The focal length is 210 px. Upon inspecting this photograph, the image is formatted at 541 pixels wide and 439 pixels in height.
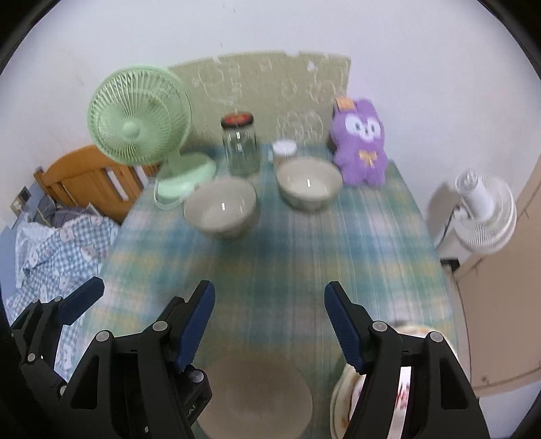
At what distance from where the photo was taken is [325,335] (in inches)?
10.35

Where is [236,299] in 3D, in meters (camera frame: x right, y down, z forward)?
(-0.049, 0.104, 0.305)

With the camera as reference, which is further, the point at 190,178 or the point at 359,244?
the point at 190,178

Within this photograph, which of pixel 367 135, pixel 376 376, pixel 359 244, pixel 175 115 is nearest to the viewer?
pixel 376 376

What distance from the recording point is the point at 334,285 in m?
0.10

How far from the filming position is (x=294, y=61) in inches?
14.25

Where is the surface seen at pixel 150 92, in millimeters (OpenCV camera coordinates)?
(-191, -223, 239)

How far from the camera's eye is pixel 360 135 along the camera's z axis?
395 mm

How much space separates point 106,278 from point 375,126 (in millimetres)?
680

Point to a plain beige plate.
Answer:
[255, 395]

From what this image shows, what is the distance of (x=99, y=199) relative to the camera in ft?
2.38

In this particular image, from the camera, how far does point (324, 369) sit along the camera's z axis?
0.23m

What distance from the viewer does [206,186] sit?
36.9cm

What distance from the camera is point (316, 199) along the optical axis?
33.6 cm

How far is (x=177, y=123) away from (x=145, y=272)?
10.94 inches

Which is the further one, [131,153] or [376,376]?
[131,153]

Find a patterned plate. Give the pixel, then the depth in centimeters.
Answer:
(348, 392), 17.5 centimeters

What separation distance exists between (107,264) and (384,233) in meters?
0.58

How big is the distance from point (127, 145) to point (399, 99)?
637 millimetres
